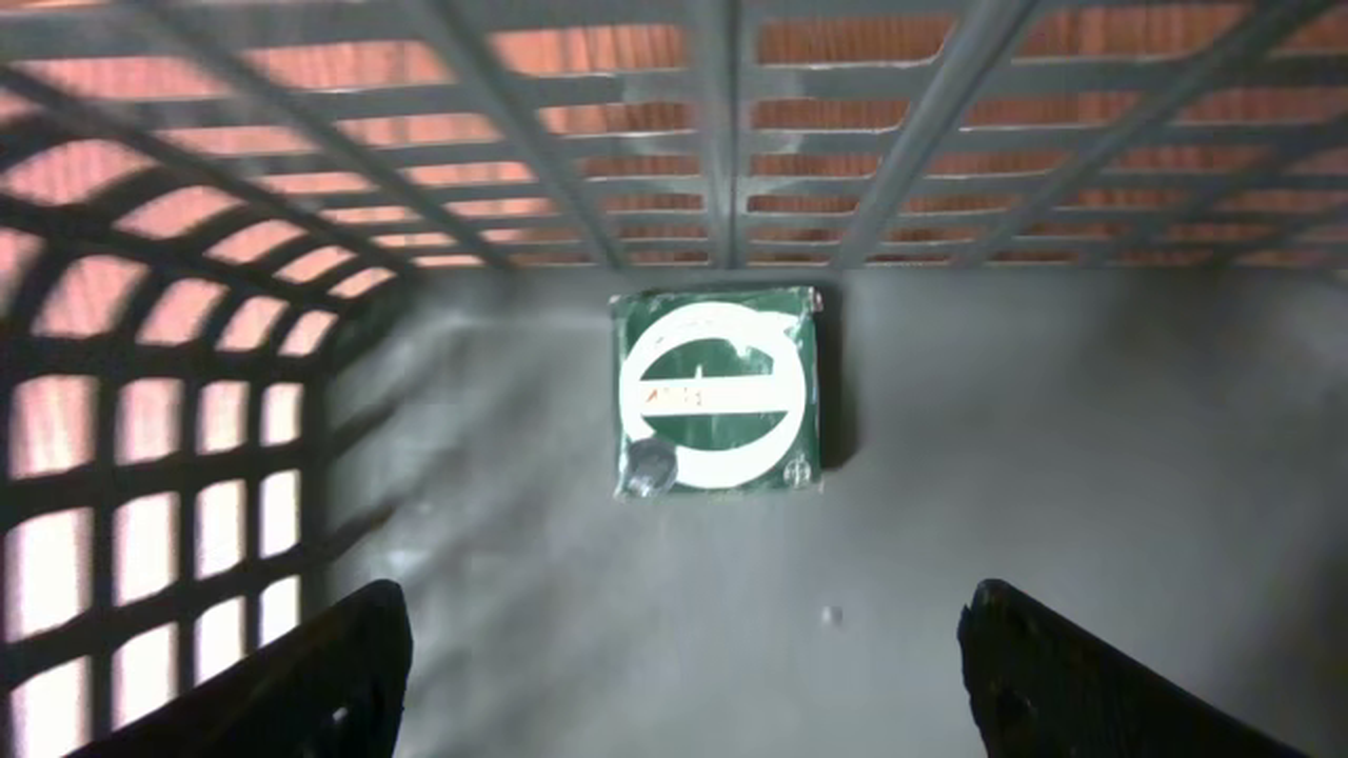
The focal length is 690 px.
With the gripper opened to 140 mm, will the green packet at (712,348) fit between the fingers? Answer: Yes.
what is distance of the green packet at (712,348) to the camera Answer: 216 mm.
